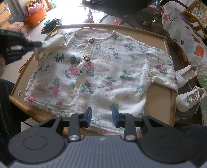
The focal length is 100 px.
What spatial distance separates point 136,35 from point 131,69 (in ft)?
0.534

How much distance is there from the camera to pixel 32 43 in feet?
0.505

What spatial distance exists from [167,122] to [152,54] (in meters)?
0.182

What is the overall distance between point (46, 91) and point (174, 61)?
1.090 metres

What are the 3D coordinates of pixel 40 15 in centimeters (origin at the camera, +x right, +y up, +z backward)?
(-140.7, 162.4, -140.1)

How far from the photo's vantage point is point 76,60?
0.796ft

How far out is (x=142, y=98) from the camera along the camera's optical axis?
0.191 meters

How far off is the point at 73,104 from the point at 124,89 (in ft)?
0.366

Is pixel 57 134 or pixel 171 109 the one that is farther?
pixel 171 109

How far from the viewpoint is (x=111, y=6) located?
543mm

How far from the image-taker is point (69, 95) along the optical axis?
0.204 m

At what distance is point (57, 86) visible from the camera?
0.211 metres

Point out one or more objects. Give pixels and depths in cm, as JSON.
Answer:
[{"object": "wooden tabletop", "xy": [159, 106], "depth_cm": 18.7}, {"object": "floral shirt", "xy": [103, 72], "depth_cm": 22.5}]

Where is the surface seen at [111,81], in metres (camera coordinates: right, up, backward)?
(0.020, 0.012, -0.215)

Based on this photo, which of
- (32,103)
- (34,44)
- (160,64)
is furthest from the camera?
(160,64)

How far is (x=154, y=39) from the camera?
280 millimetres

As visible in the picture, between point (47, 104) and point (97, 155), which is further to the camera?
point (47, 104)

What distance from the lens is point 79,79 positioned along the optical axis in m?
0.216
